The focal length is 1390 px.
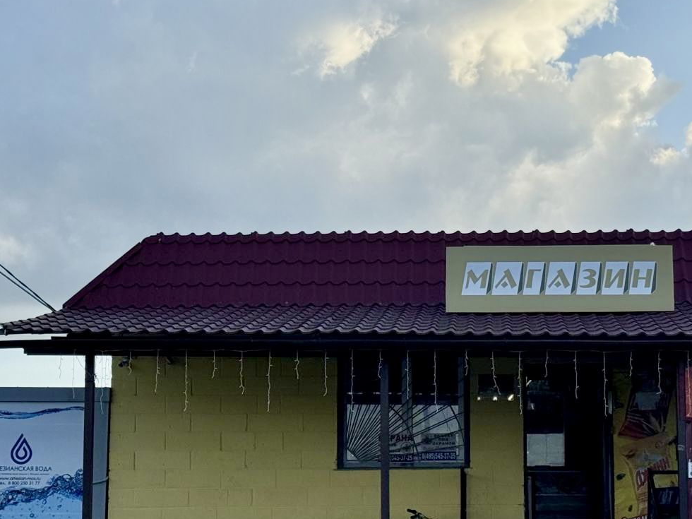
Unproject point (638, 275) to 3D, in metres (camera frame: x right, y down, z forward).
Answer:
(3.36, 0.18, 15.76)

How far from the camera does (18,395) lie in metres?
17.4

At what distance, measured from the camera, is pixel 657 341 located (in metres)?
14.2

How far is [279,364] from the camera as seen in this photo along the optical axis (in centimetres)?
1691

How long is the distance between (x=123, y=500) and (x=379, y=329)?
427 cm

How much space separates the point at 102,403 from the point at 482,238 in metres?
5.09

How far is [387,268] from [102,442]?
13.4 feet

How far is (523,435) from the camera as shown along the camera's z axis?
16.7m

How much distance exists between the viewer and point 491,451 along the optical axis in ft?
54.6

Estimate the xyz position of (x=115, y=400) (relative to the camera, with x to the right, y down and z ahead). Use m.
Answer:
(-2.77, 1.70, 16.89)

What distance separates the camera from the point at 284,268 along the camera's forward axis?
17.6 meters

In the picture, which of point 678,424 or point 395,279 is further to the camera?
point 395,279

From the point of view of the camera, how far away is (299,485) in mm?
16630

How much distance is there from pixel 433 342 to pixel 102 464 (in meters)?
4.81

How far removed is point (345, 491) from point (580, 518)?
2.95 m

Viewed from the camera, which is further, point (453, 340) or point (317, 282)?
point (317, 282)

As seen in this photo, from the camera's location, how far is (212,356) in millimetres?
16559

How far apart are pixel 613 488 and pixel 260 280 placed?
5.09 m

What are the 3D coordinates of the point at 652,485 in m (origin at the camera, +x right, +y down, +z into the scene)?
(3.70, 2.73, 16.50)

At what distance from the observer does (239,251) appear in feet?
58.8
